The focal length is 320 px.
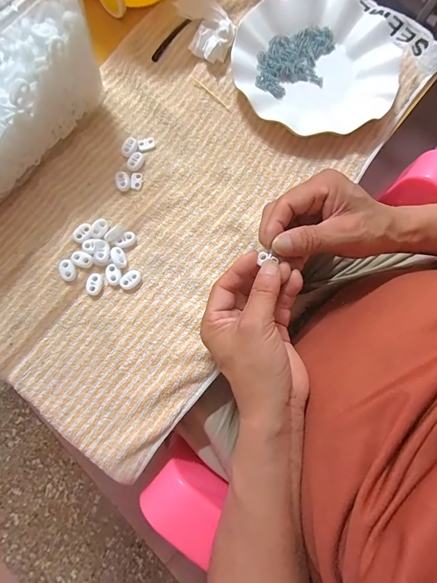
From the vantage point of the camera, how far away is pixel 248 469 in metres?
0.238

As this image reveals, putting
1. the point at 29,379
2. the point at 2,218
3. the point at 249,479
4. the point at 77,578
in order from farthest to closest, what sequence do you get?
the point at 77,578 > the point at 2,218 > the point at 29,379 > the point at 249,479

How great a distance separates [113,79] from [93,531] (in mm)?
893

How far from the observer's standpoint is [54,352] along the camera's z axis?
12.61 inches

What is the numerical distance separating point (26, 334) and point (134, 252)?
13.4 cm

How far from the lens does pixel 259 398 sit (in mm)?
234

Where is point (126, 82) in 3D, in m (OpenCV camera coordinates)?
(-0.106, -0.242, 0.375)

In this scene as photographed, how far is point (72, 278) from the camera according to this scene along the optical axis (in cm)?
33.0

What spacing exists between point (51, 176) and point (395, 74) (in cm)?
39.6

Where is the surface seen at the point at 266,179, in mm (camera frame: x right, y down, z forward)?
(53, -123, 356)

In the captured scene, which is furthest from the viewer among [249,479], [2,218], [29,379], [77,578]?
[77,578]

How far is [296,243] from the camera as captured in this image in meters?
0.272

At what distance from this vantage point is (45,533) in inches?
29.15

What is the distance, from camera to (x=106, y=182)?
35.5 cm

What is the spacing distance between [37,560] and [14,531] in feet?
0.273

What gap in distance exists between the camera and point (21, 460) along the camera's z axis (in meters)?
0.771

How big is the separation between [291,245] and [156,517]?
0.887 ft

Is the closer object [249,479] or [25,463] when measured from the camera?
[249,479]

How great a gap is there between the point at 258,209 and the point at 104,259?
0.169 m

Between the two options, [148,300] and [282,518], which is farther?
[148,300]

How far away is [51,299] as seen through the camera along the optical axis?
32.9 cm

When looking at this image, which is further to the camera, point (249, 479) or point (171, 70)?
point (171, 70)

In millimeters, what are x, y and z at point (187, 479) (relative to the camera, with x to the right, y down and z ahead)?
(-29, 177, 305)
